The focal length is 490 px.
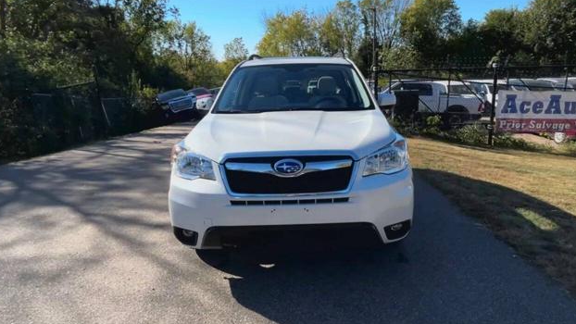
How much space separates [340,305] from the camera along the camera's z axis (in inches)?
133

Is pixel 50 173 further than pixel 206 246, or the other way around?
pixel 50 173

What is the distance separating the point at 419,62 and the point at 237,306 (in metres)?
44.9

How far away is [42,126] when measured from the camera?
1187 centimetres

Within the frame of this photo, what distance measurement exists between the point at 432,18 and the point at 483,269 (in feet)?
200

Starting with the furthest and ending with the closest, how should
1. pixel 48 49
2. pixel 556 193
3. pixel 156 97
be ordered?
pixel 156 97 → pixel 48 49 → pixel 556 193

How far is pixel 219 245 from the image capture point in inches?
137

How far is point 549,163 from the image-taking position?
35.9 ft

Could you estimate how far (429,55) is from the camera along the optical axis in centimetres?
5880

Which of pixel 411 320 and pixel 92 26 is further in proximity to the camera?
pixel 92 26

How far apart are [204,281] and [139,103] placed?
17632 mm

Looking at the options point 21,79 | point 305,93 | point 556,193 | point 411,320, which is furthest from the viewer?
point 21,79

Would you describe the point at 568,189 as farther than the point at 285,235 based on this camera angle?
Yes

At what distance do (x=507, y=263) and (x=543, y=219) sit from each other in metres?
1.39

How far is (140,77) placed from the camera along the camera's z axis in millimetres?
36007

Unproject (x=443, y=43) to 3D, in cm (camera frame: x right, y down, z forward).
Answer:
(1918, -1460, 6006)

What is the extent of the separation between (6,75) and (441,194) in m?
10.3

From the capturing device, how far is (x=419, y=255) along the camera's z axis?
4178mm

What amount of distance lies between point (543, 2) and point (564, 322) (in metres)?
56.7

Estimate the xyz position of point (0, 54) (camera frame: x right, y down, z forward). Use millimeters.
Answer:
(-7002, -2627, 11762)

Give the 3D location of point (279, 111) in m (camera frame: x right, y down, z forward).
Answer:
(-0.08, -0.47, 4.56)

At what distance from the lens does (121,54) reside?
3281 centimetres

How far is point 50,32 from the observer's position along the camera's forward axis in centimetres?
2640
